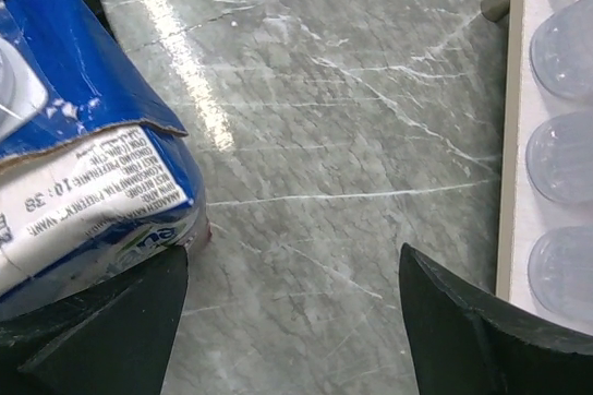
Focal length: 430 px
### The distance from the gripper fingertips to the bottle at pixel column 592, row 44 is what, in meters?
Around 0.263 meters to the bottle at pixel column 592, row 44.

